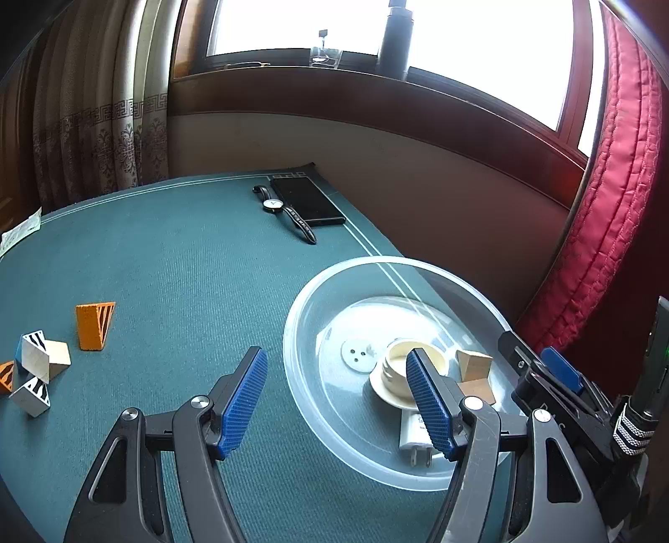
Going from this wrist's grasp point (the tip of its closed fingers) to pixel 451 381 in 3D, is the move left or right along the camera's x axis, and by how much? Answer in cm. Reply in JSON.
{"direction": "right", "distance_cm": 4.5}

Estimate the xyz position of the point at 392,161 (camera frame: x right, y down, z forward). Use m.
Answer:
(0.117, -0.247, 0.473)

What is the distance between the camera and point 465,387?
184 millimetres

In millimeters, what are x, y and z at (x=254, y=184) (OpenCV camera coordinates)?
(-145, -178, 426)

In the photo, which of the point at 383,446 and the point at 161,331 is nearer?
the point at 383,446

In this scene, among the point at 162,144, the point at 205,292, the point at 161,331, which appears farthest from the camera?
the point at 162,144

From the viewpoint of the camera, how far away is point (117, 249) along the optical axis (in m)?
0.244

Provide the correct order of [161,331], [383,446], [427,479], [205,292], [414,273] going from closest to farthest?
[427,479] → [383,446] → [161,331] → [205,292] → [414,273]

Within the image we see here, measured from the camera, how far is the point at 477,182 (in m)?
0.446

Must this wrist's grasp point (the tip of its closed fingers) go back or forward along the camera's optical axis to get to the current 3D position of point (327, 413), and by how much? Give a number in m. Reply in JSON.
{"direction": "forward", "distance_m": 0.030}

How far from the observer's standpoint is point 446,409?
7.2 centimetres

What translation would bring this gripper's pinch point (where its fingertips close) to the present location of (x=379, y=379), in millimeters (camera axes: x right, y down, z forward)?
(34, 38, 50)

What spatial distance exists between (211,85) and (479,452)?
0.720 metres

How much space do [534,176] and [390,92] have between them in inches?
13.63

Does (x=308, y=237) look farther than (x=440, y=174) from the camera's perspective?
No

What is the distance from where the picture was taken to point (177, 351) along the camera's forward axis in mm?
178

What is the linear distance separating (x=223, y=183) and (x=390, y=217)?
0.355 meters

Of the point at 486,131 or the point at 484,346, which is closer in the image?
the point at 484,346

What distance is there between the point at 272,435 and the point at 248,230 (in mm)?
251

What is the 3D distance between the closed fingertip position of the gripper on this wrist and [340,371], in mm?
75

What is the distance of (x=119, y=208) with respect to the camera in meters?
0.309

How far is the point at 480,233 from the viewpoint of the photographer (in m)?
0.507

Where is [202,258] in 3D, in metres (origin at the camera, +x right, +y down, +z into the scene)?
(-0.151, -0.027, 0.264)

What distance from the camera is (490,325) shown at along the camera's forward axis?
0.237m

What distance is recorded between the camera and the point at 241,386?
85 millimetres

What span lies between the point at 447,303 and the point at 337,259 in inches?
5.56

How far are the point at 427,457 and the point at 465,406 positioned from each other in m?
0.121
